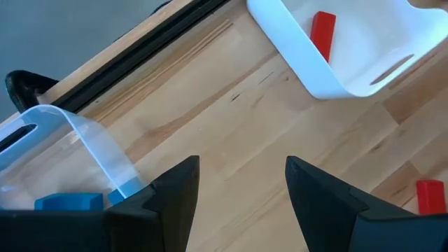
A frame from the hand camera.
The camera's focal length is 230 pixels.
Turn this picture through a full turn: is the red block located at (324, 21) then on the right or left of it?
right
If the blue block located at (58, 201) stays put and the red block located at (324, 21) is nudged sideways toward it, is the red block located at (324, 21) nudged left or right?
left
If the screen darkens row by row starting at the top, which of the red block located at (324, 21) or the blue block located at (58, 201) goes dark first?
the red block
